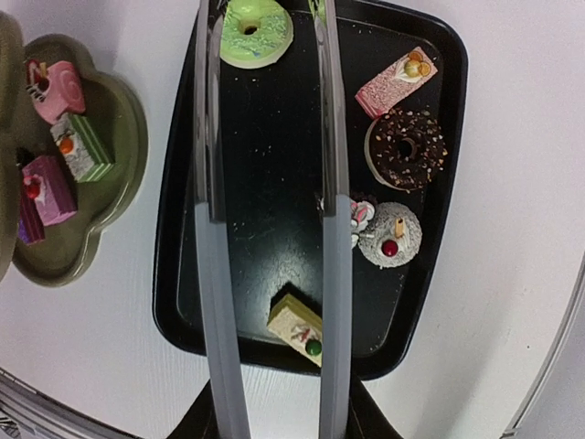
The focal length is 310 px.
Input: Say the robot moves its gripper 400 millimeters forward in the direction it's pointing. Would the fingertips end up past where they'd be level with the grey cupcake?
Output: yes
Input: Keeping the yellow bar where it is, which way must the pink slice be moved to reach it, right or left?
Output: left
Input: Hey, in this wrist-cam shot, is the yellow bar down or up from the pink slice?
Output: down
Input: Which direction, right or left, gets the green doughnut at pixel (256, 30) over to the grey cupcake?
Output: right
